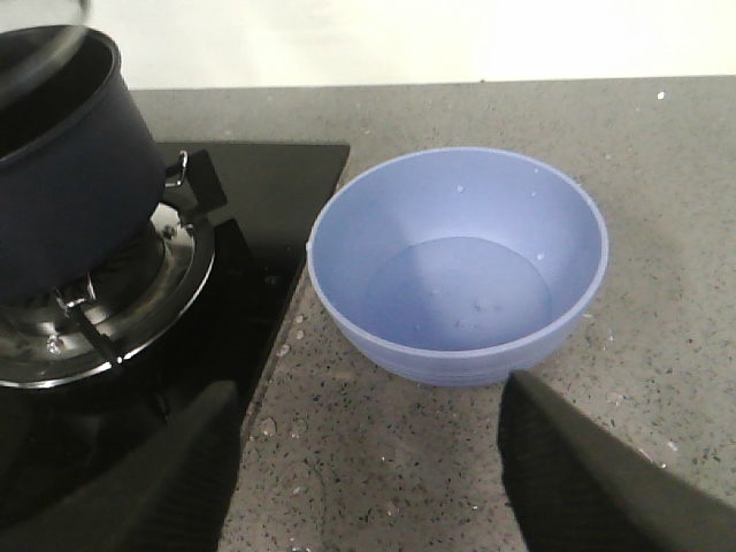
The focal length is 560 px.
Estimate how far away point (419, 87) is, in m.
0.525
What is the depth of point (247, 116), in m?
0.532
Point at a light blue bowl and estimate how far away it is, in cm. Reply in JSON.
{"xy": [455, 261], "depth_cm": 34.7}
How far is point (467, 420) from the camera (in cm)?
29.1
